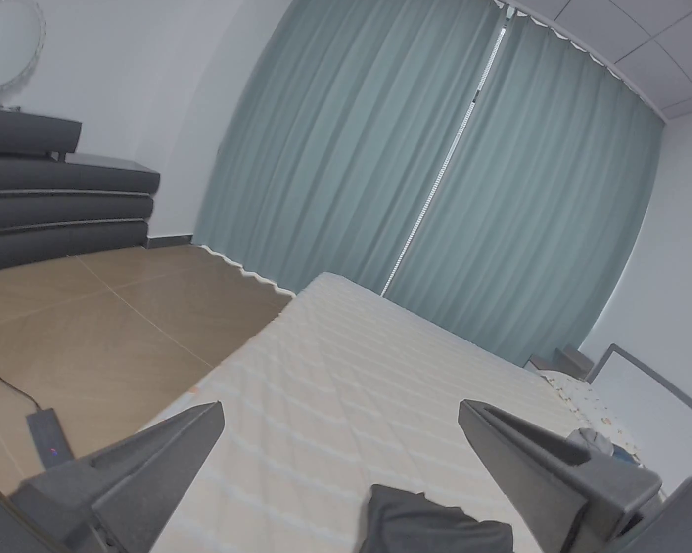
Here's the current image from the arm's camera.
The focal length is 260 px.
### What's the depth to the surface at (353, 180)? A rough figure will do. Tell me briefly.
Roughly 171 cm from the viewpoint.

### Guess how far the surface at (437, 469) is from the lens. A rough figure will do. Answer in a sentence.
The camera is 45 cm from the surface at (437, 469).

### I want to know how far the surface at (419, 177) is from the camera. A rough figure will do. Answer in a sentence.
Its depth is about 163 cm.

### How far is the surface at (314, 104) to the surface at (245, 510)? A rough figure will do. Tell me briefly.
Around 209 cm, point to point.

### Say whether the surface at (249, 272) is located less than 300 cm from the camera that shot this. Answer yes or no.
yes

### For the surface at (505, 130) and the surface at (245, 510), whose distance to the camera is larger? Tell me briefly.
Probably the surface at (505, 130).

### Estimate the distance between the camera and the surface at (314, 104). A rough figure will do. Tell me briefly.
165 cm.

